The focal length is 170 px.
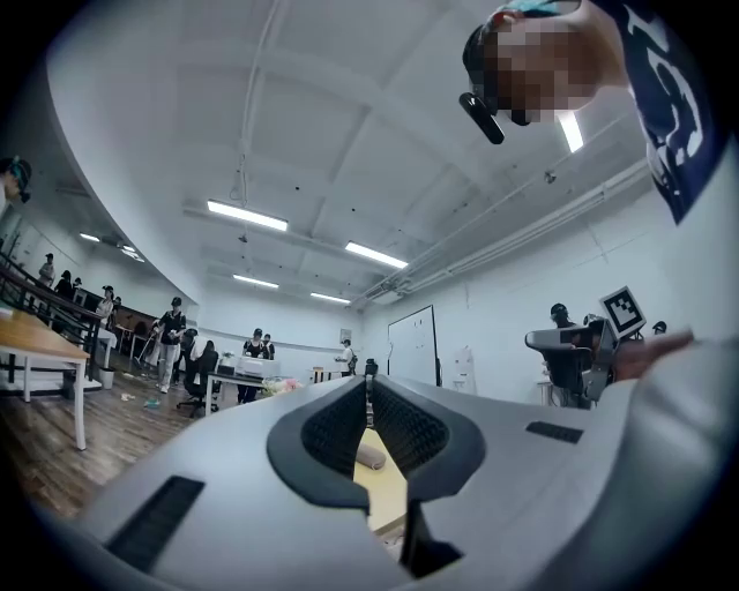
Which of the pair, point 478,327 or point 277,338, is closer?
point 478,327

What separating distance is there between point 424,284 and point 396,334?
5.730ft

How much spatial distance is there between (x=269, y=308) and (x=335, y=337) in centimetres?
247.7

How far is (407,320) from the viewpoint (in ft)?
7.769

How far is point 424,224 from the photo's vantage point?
3.429m

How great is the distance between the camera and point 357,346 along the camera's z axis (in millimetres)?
6437

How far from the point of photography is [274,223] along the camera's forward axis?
2.220 m

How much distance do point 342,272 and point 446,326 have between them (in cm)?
311.1

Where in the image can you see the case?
(367, 458)

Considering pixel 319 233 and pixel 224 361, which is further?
pixel 319 233

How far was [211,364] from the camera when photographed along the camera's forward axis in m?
1.845

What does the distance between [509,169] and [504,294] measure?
2.182 m

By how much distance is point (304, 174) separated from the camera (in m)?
2.434

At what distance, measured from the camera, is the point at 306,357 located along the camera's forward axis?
216.02 inches

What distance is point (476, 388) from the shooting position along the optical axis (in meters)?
2.612

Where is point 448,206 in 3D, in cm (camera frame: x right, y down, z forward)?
(156.4, -164.3, 298.0)

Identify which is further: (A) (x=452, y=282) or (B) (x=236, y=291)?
(B) (x=236, y=291)

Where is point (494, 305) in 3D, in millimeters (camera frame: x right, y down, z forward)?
(2324, 254, 2762)
